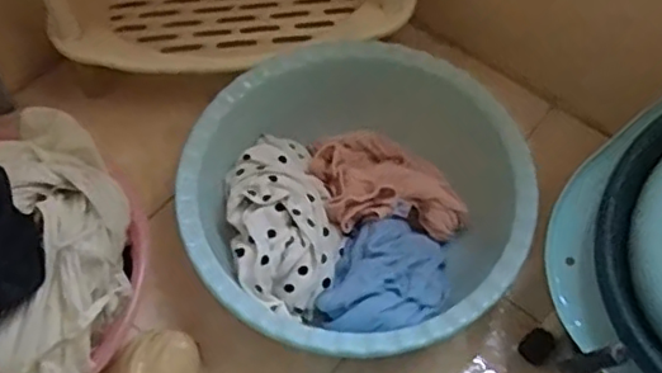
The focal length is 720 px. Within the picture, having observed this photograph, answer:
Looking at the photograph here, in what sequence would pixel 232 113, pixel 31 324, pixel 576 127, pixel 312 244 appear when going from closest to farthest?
1. pixel 31 324
2. pixel 312 244
3. pixel 232 113
4. pixel 576 127

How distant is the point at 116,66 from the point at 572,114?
0.609m

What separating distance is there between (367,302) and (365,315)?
0.044ft

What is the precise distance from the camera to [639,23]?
33.55 inches

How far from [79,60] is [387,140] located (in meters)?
0.412

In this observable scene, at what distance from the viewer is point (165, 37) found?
0.973 meters

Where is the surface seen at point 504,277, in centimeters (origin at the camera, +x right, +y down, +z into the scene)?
(17.4, 9.1, 72.6)

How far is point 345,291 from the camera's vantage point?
0.773 m

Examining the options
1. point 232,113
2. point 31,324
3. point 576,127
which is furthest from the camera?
point 576,127

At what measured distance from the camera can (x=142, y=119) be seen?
0.955 m

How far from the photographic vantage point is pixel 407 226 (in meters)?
0.847

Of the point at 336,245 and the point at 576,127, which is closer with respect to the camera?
the point at 336,245

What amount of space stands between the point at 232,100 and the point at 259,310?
0.268 meters

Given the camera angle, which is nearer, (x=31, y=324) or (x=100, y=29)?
(x=31, y=324)

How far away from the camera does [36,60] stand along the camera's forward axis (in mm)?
1038

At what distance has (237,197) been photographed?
803 millimetres

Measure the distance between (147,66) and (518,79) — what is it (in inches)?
19.97

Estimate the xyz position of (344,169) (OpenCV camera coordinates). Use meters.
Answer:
(0.016, -0.021, 0.866)

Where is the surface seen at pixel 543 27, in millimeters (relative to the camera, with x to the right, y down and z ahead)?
(280, -210, 951)

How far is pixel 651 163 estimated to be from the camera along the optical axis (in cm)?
68.3

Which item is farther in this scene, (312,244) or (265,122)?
(265,122)

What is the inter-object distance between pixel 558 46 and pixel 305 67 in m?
0.338

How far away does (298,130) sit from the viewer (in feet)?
2.996
